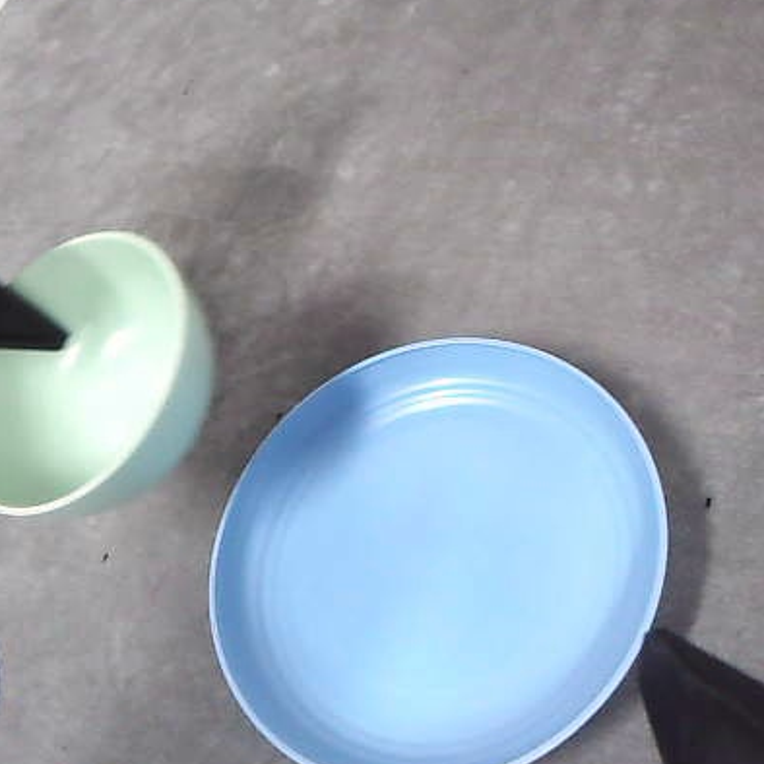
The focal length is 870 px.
With the gripper at the image centre, which of its sides is more likely to bump the green bowl at (66, 431), left or right?
A. right B. left
-> B
Should the operator aim the camera further right or left to frame the green bowl at (66, 431) in the middle?
A. left B. right
-> A
